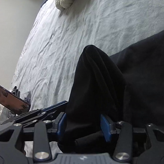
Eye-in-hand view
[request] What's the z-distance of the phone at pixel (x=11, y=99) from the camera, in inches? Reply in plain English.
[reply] The phone at pixel (x=11, y=99) sits 19.3 in from the camera.
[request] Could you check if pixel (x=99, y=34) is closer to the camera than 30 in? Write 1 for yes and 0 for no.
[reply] 1
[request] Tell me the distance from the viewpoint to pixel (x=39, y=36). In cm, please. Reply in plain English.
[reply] Along the camera's viewing axis, pixel (x=39, y=36) is 79.3 cm out.
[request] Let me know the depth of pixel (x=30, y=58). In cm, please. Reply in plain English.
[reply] The estimated depth of pixel (x=30, y=58) from the camera is 77.2 cm.
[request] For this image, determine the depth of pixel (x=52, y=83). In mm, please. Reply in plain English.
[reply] The camera is separated from pixel (x=52, y=83) by 384 mm.
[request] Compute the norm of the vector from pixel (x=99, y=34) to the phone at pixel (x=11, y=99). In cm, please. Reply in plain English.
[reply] A straight line from pixel (x=99, y=34) to the phone at pixel (x=11, y=99) would be 41.9 cm long.
